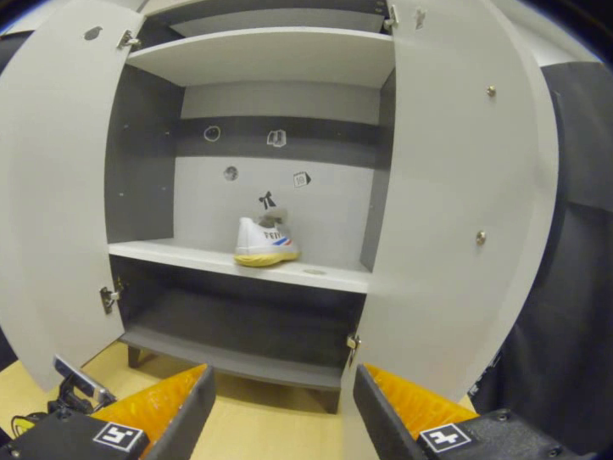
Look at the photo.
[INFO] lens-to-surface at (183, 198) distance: 66.3 cm
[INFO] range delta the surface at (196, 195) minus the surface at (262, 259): 25.0 cm
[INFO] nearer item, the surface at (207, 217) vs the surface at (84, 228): the surface at (84, 228)
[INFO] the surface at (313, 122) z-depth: 59.8 cm
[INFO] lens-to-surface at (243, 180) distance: 64.3 cm
